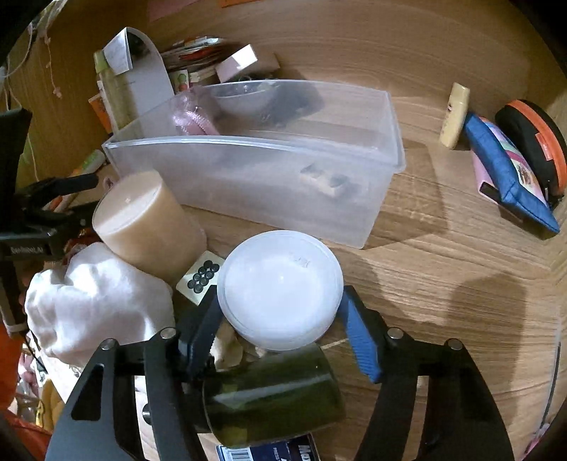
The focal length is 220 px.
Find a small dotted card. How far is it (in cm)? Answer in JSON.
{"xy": [200, 277], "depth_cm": 12.5}
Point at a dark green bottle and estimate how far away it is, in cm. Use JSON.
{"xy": [273, 394], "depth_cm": 6.7}
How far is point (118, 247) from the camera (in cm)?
9.6
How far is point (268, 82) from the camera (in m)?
0.21
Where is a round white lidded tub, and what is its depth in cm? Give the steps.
Location: (280, 287)
Edges: (217, 290), (343, 290)
Span in pixels = 343 - 217 = 126 px
True span ≈ 6.3 cm
Distance = focal length * true span / span in pixels = 220 * 6.3 / 126 = 11.0 cm
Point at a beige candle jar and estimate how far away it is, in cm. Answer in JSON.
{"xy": [149, 223], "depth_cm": 9.9}
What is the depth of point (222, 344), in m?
0.10
